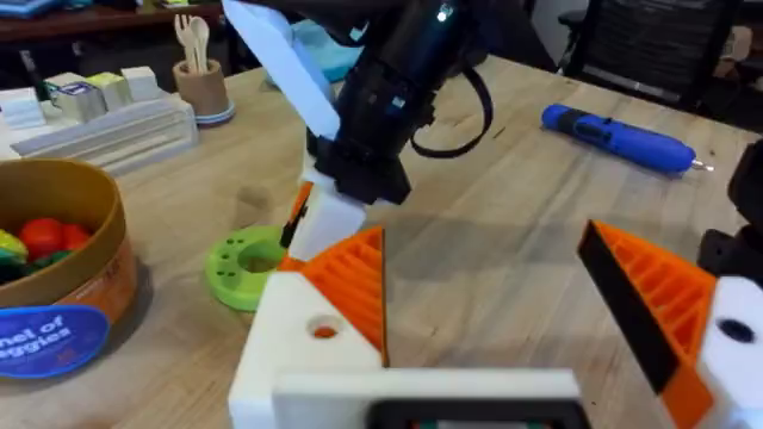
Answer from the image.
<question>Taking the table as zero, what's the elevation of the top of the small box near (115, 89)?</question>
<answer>8.1 cm</answer>
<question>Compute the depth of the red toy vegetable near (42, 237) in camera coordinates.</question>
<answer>30.1 cm</answer>
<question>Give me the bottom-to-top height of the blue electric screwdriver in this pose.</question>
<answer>4.2 cm</answer>
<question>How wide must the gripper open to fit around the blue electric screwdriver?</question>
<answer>4.1 cm</answer>
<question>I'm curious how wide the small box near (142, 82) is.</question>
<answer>3.1 cm</answer>
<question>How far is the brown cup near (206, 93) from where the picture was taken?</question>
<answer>55.8 cm</answer>
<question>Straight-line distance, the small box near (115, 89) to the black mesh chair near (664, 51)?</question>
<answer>168.0 cm</answer>
